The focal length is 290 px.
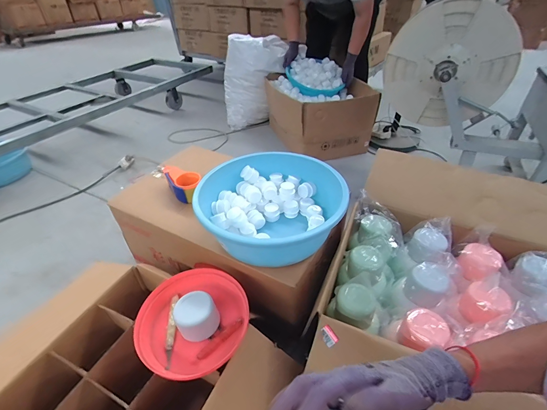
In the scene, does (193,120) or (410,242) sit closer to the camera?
(410,242)

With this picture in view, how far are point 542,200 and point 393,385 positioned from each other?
766 millimetres

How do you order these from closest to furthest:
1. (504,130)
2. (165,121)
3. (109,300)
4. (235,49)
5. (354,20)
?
1. (109,300)
2. (504,130)
3. (354,20)
4. (235,49)
5. (165,121)

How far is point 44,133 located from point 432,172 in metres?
2.06

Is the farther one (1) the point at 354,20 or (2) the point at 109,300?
(1) the point at 354,20

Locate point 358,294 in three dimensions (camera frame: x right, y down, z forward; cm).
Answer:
(18.2, 19.3, 62.6)

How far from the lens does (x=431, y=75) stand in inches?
45.22

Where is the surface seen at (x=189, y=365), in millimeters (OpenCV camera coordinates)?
(-164, 315, 571)

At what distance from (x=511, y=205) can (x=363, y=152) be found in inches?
39.53

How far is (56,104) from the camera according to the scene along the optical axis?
197.7 cm

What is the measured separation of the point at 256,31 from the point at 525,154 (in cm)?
206.6

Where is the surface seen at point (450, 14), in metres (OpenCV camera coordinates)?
(0.619, -0.667, 1.017)

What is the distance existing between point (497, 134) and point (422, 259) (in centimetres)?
84.0

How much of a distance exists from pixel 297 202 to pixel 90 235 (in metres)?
0.92

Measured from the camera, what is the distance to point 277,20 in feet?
6.93

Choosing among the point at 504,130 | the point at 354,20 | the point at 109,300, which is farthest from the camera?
the point at 354,20

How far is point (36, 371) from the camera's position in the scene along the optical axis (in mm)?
586

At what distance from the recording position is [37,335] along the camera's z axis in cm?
65.7

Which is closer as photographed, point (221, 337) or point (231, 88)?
point (221, 337)

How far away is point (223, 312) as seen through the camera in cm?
64.9

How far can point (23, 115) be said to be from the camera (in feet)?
6.11

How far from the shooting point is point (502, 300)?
60.6cm

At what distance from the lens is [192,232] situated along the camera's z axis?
786 millimetres
